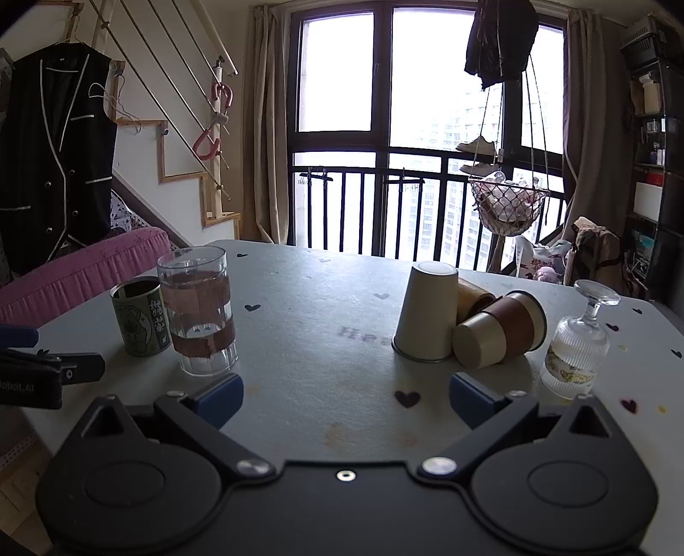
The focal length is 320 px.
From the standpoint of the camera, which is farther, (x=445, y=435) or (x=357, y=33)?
(x=357, y=33)

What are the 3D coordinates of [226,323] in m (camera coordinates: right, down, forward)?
(-0.128, 0.028, 0.314)

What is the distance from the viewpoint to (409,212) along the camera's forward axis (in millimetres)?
2039

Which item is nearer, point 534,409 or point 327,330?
point 534,409

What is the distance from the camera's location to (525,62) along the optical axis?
2.783 feet

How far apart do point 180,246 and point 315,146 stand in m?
1.304

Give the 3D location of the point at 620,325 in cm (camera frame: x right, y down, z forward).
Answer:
(50.4, 5.4, 43.1)

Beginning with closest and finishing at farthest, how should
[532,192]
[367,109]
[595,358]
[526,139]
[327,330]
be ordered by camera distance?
[595,358] → [327,330] → [532,192] → [526,139] → [367,109]

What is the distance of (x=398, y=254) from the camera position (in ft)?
7.130

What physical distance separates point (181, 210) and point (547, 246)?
1959 mm

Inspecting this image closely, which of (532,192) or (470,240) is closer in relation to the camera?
(532,192)

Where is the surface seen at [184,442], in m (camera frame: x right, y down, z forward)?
(-0.040, 0.036, 0.064)

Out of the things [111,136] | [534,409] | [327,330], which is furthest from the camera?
[111,136]

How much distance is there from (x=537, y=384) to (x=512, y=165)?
183.8 centimetres

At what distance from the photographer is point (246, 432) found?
25.0 cm

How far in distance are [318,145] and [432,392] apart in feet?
6.937

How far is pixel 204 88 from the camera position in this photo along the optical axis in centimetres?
108.2

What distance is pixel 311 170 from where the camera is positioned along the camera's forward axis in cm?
211.9

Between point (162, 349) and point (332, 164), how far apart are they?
1985 millimetres

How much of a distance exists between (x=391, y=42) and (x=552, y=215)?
1.573m

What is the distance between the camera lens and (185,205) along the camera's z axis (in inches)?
46.29

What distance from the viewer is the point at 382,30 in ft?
5.250

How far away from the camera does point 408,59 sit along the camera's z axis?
5.418ft
